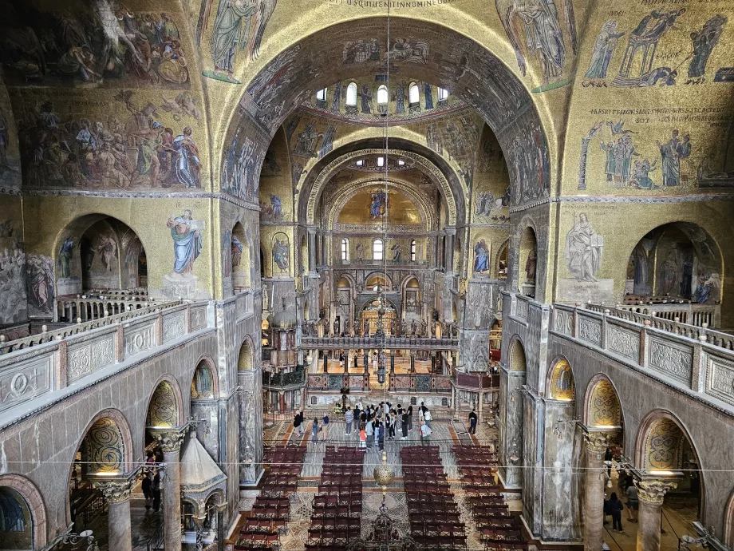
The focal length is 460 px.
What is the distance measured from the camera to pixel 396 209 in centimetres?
4184

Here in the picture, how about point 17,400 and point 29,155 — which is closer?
point 17,400

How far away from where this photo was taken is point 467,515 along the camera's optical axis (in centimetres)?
1486

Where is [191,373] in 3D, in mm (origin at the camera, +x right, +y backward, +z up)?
(-4547, -12000, -2526)

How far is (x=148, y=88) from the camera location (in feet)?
40.1

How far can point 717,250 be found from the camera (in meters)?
12.8

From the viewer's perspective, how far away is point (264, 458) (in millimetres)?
17906

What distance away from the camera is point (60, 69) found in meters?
11.6

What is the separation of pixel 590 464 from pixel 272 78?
13701 mm

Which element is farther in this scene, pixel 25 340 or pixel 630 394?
pixel 630 394

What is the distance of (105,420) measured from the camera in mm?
8641

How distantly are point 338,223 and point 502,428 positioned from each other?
1041 inches

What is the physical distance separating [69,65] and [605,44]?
13.3 m

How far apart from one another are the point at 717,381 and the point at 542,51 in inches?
361

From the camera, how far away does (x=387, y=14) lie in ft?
41.1

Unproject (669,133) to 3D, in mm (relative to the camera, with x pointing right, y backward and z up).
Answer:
(8065, -12367, 3772)

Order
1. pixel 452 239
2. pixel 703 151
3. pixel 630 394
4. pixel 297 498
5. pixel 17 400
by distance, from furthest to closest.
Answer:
pixel 452 239 → pixel 297 498 → pixel 703 151 → pixel 630 394 → pixel 17 400

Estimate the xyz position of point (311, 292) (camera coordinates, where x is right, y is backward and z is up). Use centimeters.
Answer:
(-364, -3047, -113)

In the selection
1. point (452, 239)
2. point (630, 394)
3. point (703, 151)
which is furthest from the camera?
point (452, 239)

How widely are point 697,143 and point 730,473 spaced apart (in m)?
9.28

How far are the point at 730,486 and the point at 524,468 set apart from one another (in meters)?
8.45

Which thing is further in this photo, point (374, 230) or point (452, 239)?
point (374, 230)

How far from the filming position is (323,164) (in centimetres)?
2708
